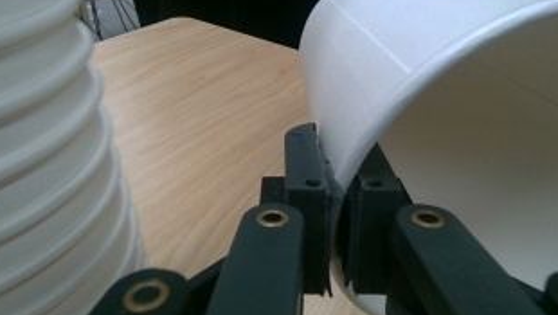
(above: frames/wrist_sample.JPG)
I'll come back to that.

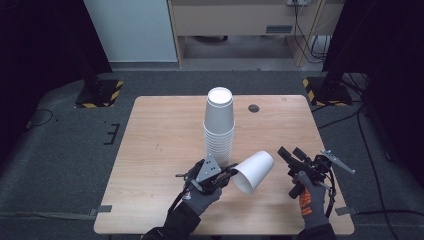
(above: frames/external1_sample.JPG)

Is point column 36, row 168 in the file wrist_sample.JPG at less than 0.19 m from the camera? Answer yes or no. Yes.
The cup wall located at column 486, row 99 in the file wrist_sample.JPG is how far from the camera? 0.169 m.
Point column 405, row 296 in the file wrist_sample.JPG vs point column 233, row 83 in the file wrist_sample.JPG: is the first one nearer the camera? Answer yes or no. Yes.
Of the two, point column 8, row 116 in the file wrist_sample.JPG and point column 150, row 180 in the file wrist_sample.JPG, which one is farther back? Point column 150, row 180 in the file wrist_sample.JPG.
